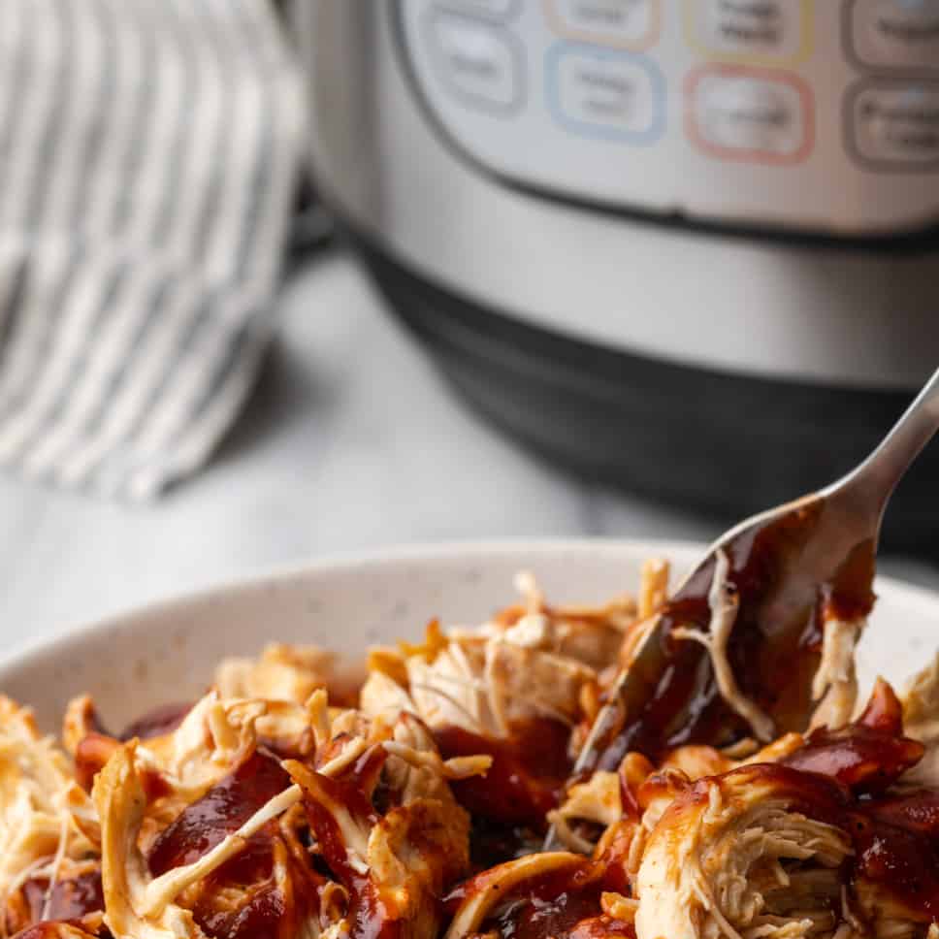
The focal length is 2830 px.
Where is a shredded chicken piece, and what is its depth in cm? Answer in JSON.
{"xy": [152, 927], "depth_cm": 44.4}
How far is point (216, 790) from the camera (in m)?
0.464
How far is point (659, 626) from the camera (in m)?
0.505
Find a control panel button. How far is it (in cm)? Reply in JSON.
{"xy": [750, 115], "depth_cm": 59.1}
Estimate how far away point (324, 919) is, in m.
0.449
